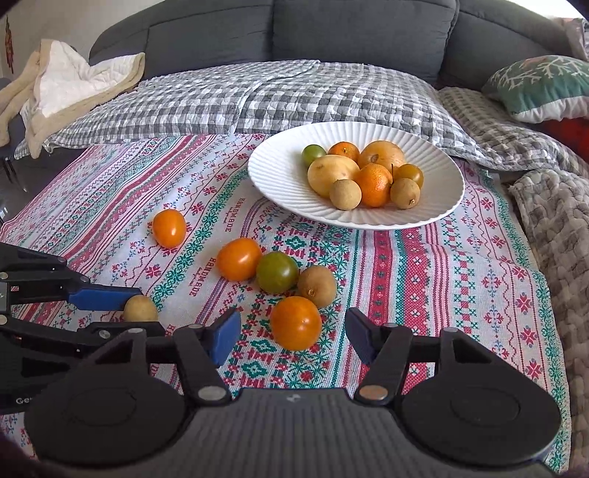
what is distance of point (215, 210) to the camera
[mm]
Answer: roughly 262 millimetres
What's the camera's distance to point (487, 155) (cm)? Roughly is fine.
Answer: roughly 28 centimetres
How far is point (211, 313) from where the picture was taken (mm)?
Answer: roughly 185 millimetres
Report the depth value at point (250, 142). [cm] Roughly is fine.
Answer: roughly 38 centimetres
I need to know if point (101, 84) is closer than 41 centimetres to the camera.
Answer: no
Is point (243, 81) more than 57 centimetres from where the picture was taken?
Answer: no
